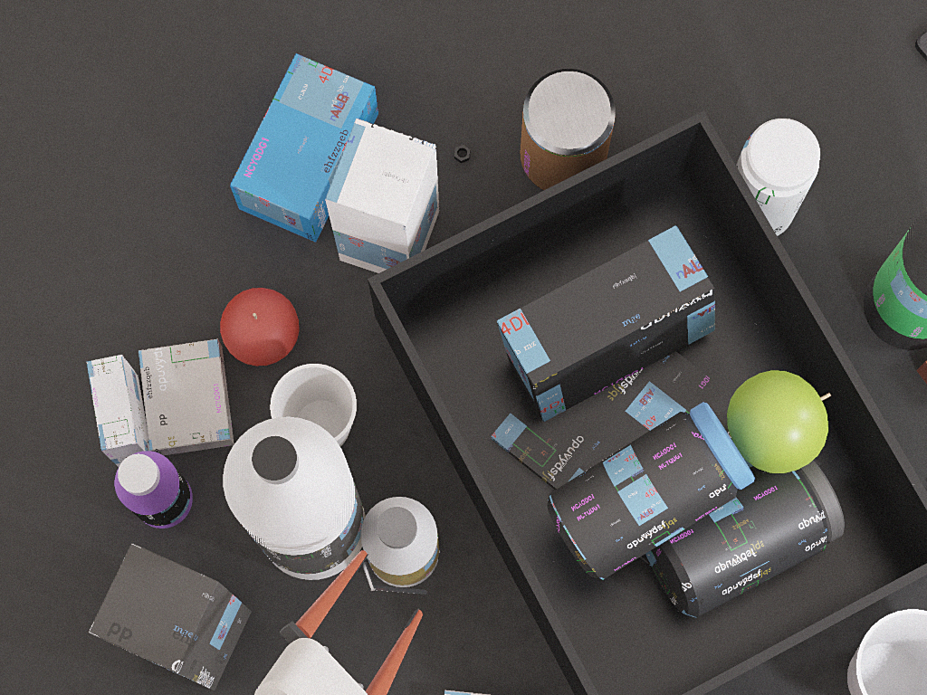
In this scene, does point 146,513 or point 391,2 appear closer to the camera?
point 146,513

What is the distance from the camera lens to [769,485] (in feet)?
4.870

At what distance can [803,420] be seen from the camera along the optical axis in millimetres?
1434

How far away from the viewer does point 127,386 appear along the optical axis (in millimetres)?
1522

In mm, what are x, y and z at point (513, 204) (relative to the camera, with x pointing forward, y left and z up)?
(1637, -43, 122)

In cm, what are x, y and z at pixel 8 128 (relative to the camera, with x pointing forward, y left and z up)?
(165.5, 39.2, 18.9)

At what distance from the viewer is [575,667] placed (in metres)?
1.426

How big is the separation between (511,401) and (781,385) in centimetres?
24.9

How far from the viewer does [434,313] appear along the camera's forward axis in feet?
5.286

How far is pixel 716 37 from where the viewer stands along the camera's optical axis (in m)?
1.671

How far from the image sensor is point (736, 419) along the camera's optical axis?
57.22 inches

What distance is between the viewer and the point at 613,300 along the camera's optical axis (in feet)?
4.929

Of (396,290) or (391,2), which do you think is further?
(391,2)

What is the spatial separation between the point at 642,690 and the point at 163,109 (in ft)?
2.092

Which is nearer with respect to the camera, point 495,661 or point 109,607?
point 109,607

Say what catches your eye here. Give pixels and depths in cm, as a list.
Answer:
- jar (648, 491): 141.5 cm
- hex key (387, 588): 136.1 cm

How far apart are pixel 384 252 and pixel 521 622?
1.048ft

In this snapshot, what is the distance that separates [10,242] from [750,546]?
0.670 meters
